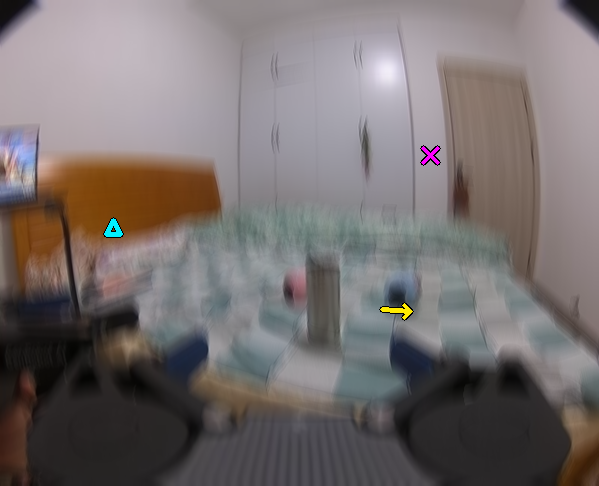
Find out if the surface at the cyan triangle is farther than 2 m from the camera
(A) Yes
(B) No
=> B
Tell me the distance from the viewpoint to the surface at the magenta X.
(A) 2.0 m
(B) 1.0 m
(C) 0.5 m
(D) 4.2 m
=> A
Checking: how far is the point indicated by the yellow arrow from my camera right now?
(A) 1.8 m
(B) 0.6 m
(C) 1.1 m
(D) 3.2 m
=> B
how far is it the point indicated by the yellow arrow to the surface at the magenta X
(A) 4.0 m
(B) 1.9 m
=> B
